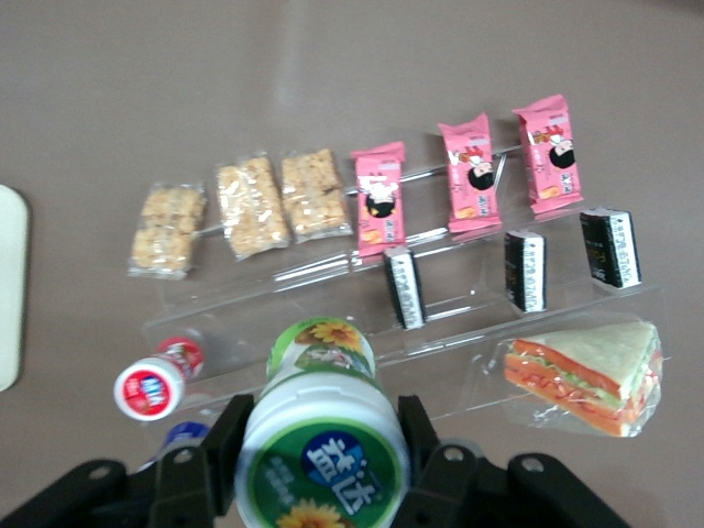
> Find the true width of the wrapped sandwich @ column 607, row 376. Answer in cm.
Roughly 11.2 cm
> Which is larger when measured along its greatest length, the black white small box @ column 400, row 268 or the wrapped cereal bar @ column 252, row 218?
The wrapped cereal bar
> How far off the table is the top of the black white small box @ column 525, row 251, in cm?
Roughly 14.1 cm
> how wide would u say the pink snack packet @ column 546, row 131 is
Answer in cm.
Roughly 5.0 cm
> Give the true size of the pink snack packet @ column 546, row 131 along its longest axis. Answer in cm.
Roughly 12.0 cm
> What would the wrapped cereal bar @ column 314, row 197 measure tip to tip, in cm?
Roughly 10.3 cm
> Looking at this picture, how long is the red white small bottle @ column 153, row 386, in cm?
Roughly 9.6 cm
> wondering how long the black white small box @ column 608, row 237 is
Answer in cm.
Roughly 7.9 cm
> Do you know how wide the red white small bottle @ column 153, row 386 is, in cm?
Roughly 5.0 cm
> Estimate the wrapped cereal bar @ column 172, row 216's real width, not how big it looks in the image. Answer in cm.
Roughly 6.3 cm
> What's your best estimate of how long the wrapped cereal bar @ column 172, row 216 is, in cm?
Roughly 11.2 cm
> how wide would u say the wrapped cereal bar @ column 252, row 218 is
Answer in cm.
Roughly 7.3 cm
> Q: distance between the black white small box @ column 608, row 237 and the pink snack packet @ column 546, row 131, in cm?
Roughly 13.4 cm
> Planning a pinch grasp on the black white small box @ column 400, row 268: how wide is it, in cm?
Roughly 2.9 cm
